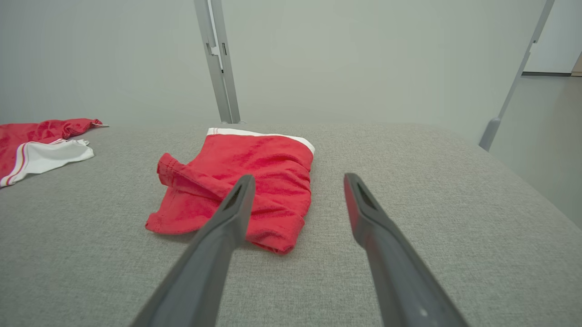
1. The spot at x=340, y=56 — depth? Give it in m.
About 0.707 metres
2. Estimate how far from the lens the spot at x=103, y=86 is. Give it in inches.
About 31.2 inches
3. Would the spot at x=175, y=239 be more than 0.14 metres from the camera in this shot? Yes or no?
Yes
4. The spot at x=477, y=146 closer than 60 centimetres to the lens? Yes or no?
Yes
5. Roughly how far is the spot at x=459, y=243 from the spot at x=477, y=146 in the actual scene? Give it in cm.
About 26.6 centimetres
